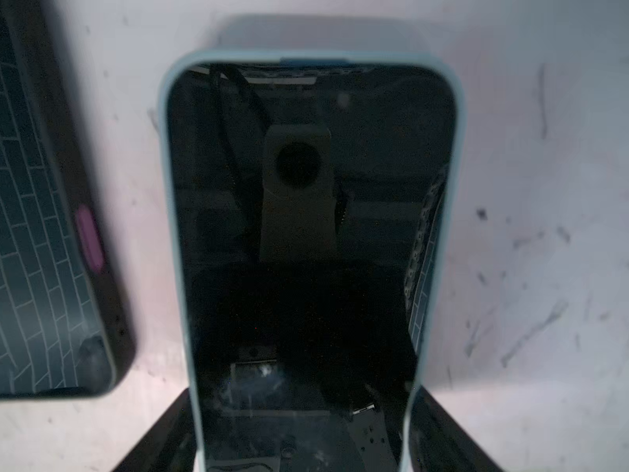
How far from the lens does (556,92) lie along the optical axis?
0.08m

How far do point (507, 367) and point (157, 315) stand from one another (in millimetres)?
127

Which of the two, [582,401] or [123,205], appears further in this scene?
[582,401]

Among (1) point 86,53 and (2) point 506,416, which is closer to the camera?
(1) point 86,53

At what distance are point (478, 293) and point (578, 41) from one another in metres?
0.07

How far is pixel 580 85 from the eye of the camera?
7.9 centimetres

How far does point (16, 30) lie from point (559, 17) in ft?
0.44

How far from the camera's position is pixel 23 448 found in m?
0.10

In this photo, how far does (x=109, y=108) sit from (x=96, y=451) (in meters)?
0.13

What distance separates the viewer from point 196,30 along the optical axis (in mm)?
71

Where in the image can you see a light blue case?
[454, 118]

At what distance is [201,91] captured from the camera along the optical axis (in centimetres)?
6.6

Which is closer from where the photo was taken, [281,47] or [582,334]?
[281,47]

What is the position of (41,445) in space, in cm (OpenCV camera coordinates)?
(-11.6, 8.3, 10.2)

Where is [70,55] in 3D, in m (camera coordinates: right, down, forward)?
(-0.066, -0.045, 0.069)

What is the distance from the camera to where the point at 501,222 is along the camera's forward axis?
0.09m

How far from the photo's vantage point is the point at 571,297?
9.4 centimetres

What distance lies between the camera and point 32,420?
0.10m
